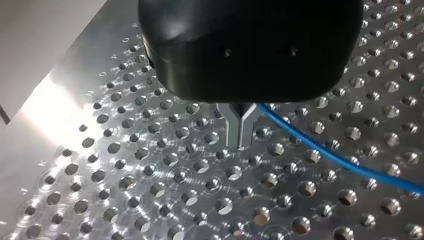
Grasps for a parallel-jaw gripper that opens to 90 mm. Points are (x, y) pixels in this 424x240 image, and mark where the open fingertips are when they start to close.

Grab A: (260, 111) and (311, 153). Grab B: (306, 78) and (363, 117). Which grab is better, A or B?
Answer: A

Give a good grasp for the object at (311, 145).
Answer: [[233, 126], [397, 172]]

